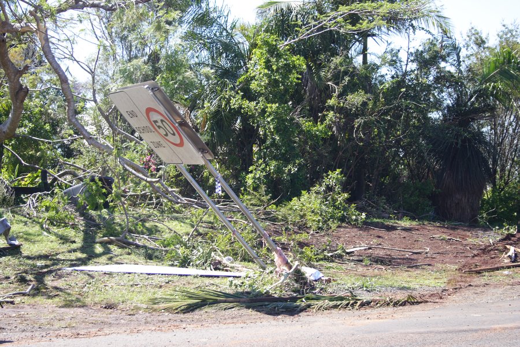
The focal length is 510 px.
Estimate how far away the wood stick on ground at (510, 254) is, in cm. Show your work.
Edge pixels: (511, 246), (511, 262)
Physical size ≈ 28.7 cm
Size in pixels = 262 - 246 = 16 px
Distance from the camera = focal length * physical size / size in pixels = 510 * 28.7 / 16 = 914.8 cm
